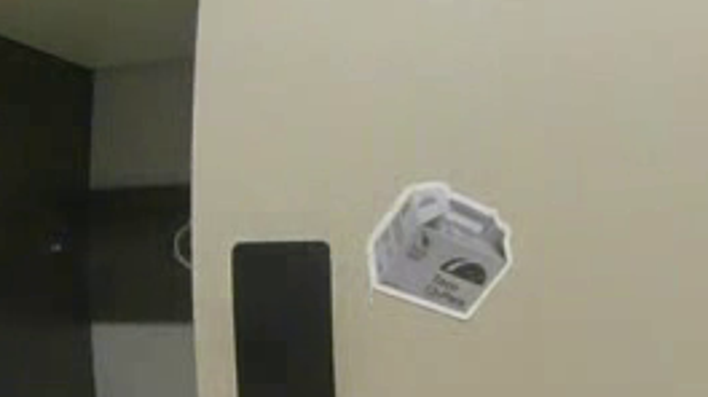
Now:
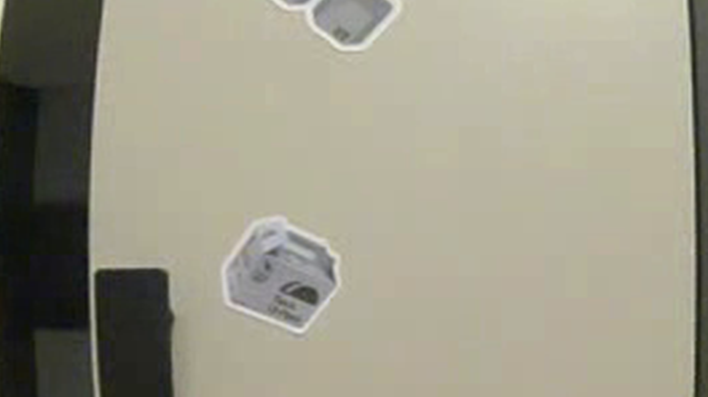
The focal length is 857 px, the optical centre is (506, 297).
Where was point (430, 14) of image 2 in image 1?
out of view
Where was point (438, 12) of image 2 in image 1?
out of view
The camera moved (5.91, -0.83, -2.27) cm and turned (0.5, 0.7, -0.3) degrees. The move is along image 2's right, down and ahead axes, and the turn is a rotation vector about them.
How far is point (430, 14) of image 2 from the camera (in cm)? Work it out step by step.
In image 1: out of view, so can't triangulate
Depth by eye ≈ 32.0 cm
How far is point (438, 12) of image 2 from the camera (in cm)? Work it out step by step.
In image 1: out of view, so can't triangulate
Depth by eye ≈ 32.0 cm
